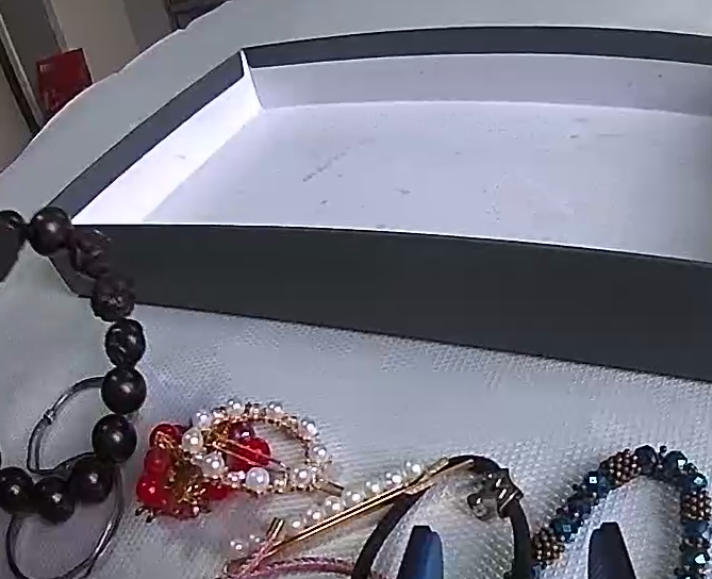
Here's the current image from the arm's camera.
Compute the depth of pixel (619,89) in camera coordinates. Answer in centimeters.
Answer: 27.9 centimeters from the camera.
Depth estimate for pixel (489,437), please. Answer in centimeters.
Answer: 16.6 centimeters or so.
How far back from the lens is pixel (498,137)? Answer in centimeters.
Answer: It's 28.3 centimeters away.
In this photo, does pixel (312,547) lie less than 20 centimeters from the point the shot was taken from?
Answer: yes
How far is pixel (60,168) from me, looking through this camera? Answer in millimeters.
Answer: Depth: 439 millimeters.
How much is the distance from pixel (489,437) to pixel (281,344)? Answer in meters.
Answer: It comes to 0.082 meters.
